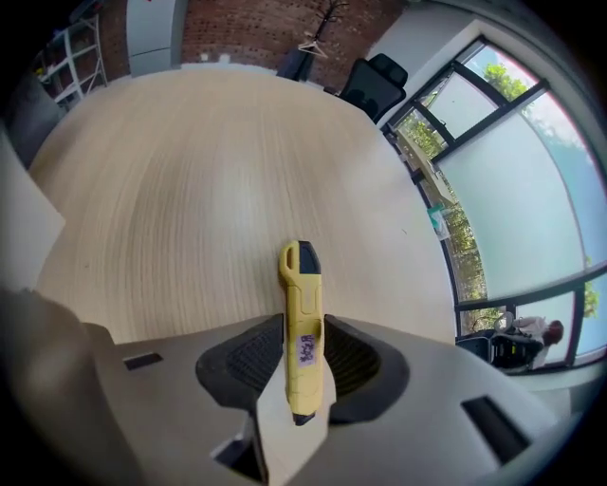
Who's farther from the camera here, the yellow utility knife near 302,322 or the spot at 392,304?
spot at 392,304
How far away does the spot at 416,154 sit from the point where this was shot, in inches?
28.5
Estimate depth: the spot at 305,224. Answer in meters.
0.151
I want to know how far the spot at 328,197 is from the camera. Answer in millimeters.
175
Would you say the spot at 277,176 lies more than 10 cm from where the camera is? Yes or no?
Yes.
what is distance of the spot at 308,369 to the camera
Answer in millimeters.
96
